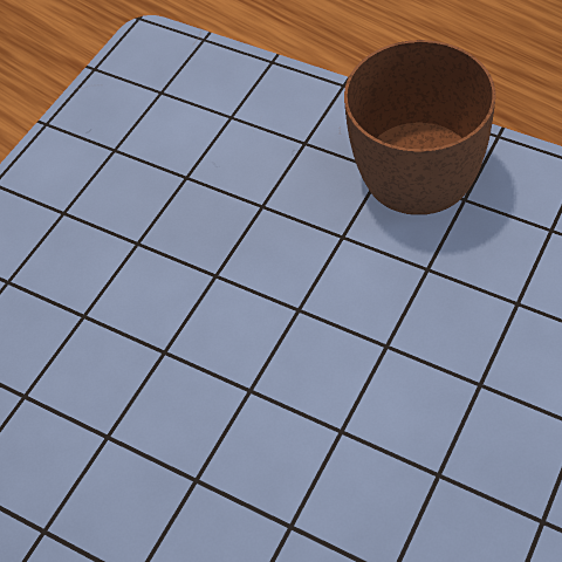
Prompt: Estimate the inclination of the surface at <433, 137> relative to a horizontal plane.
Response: 0°

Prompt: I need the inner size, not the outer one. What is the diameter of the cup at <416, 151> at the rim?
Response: 6 cm

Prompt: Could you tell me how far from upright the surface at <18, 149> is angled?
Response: 89°

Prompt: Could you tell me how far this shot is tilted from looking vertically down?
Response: 33°

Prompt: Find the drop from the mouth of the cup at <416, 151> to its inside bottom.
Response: 5 cm

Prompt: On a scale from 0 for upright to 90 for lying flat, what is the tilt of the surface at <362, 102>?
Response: 4°

